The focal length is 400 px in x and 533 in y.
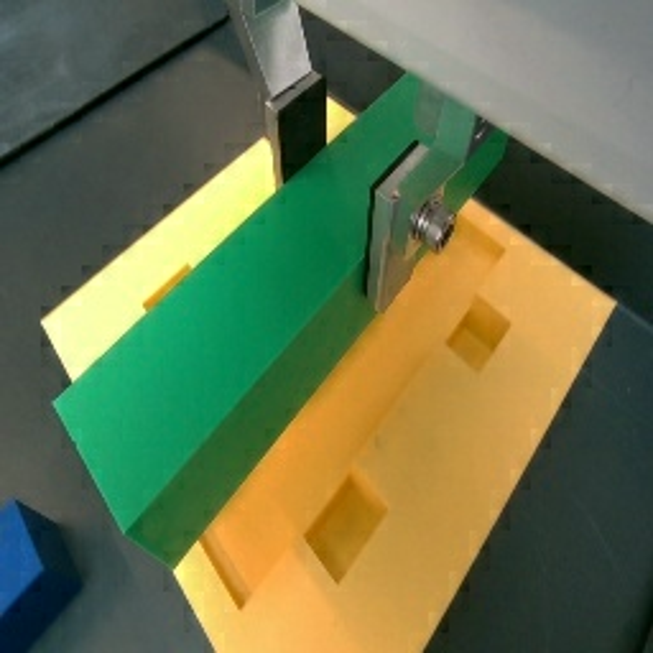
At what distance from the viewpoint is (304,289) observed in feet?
0.43

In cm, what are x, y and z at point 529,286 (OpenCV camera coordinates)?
(11.6, -1.6, 21.9)

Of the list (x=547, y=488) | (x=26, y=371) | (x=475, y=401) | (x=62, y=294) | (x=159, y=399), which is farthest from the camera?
(x=62, y=294)

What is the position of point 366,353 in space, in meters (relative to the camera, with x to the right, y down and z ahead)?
(0.026, 0.011, 0.219)

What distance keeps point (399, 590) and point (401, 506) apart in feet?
0.08

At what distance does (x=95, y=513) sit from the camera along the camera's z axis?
0.23 m

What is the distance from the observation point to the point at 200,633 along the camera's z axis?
0.666 feet

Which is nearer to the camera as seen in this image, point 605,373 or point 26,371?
point 605,373

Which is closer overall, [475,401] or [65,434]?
[475,401]

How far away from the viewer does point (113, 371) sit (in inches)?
4.62

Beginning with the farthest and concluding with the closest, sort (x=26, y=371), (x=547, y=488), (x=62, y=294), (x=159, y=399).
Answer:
1. (x=62, y=294)
2. (x=26, y=371)
3. (x=547, y=488)
4. (x=159, y=399)

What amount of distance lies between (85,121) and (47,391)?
0.24 m

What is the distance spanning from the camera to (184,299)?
129 millimetres

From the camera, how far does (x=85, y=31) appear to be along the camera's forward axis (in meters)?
0.41

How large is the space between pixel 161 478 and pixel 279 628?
0.269 ft

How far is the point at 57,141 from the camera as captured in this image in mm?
391

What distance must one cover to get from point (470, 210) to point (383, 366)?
97 mm

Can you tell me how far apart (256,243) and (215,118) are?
0.30 m

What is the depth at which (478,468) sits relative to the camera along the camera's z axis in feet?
0.58

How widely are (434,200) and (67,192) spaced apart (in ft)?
1.18

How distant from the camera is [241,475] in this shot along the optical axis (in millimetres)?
137

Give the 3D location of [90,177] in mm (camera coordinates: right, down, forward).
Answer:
(-212, -104, 365)

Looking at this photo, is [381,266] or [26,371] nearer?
[381,266]
